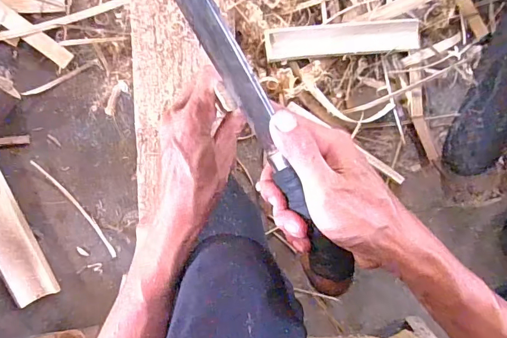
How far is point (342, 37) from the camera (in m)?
0.508
